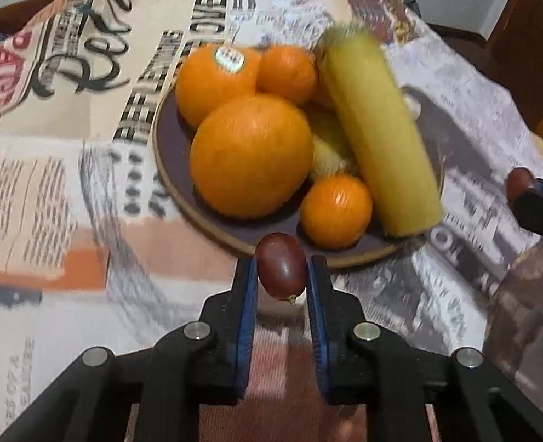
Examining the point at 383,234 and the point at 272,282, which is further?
the point at 383,234

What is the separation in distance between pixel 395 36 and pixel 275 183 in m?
0.323

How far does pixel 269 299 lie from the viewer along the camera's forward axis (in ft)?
0.536

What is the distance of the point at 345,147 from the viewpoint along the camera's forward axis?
0.175 m

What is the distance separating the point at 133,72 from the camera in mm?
255

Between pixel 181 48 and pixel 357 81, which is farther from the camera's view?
pixel 181 48

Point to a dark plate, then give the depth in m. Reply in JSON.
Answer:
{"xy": [169, 157], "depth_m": 0.182}

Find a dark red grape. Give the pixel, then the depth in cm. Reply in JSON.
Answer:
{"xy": [281, 272], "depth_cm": 11.8}

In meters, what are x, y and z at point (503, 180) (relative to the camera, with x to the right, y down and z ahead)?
(0.195, -0.029, 0.234)

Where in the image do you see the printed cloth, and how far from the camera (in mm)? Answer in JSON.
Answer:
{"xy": [10, 185], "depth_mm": 157}

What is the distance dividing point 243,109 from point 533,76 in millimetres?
2206

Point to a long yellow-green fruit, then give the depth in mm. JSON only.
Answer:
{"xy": [379, 135], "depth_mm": 148}

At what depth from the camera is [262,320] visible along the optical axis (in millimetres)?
156

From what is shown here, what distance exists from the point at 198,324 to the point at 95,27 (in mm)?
365

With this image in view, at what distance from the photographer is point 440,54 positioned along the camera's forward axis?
1.149ft

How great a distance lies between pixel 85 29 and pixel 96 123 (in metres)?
0.189

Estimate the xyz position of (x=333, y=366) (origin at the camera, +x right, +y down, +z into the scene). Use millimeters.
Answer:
(14, 35, 74)

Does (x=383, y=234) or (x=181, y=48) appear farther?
(x=181, y=48)

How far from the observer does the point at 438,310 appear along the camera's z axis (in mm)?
165

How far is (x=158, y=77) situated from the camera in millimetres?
241

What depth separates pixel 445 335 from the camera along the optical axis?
0.157 meters
